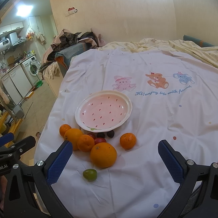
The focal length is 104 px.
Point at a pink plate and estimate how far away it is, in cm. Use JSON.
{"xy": [103, 111], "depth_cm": 37.7}
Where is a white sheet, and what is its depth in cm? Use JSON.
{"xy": [153, 117], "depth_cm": 31.3}
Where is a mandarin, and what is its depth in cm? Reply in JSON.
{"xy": [86, 143], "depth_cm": 23.5}
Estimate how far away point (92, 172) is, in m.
0.20
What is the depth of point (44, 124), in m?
1.06
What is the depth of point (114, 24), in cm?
121.8
